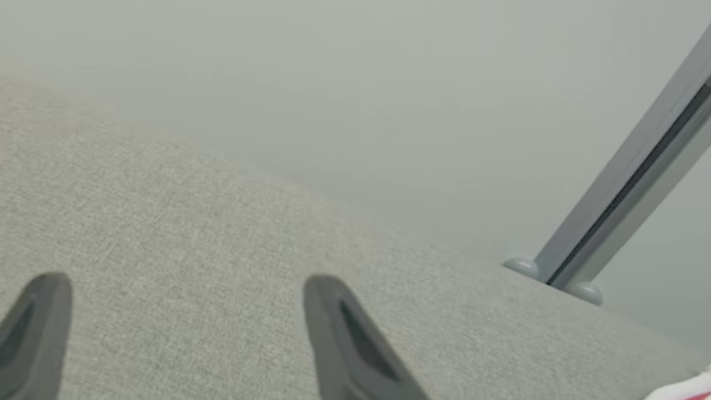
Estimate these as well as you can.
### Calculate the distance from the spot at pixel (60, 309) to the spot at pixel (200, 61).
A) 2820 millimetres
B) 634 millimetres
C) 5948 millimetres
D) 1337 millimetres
B)

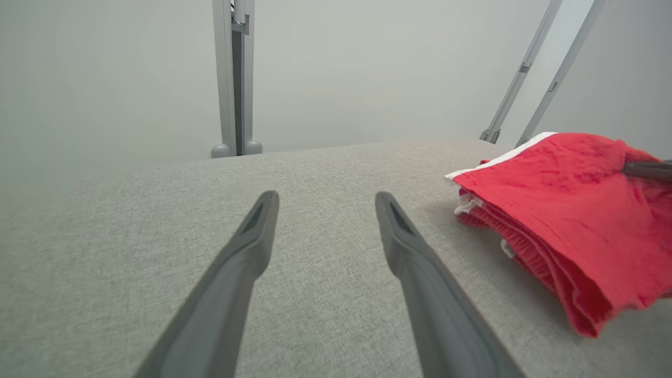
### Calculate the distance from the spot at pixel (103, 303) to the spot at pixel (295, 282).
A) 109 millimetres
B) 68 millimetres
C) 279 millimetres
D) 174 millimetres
A)

